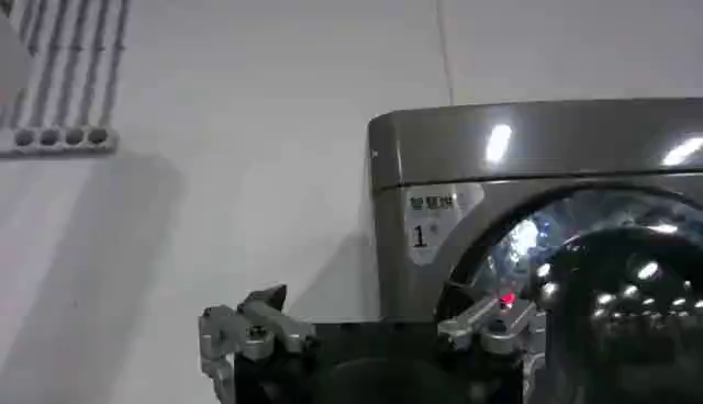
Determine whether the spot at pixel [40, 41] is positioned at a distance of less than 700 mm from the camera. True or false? False.
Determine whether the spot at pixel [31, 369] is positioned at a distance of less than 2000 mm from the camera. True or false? True.
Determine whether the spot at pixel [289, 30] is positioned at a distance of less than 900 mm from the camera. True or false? False.
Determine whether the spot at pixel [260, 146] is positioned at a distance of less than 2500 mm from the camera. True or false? True.
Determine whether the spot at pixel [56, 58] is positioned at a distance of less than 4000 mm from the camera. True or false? True.
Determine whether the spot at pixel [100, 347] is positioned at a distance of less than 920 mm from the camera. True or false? False.
